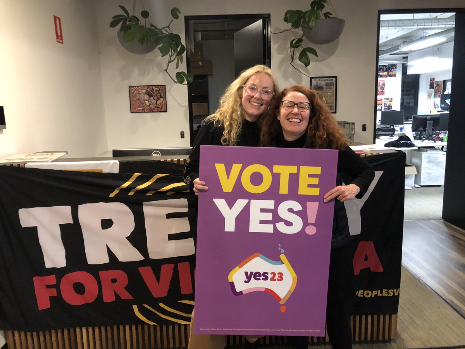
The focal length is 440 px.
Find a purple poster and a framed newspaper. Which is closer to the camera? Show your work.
Purple poster: at (263, 240), depth ≈ 190.5 cm
Framed newspaper: at (326, 90), depth ≈ 408.0 cm
Depths: 190.5 < 408.0
Closer: purple poster
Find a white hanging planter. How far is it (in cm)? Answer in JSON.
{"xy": [325, 30], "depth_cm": 368.9}
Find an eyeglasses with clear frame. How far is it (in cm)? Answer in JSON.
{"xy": [255, 90], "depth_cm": 202.4}
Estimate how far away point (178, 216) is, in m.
2.25
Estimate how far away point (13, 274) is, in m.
2.21
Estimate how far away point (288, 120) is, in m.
1.91
